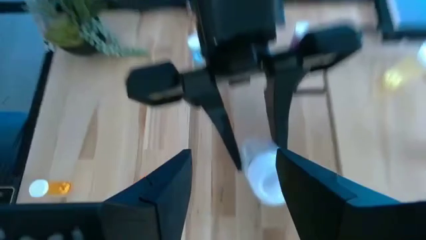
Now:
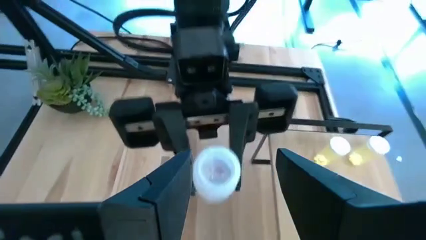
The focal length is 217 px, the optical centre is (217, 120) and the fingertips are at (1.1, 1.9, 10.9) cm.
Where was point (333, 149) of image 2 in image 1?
[419, 60]
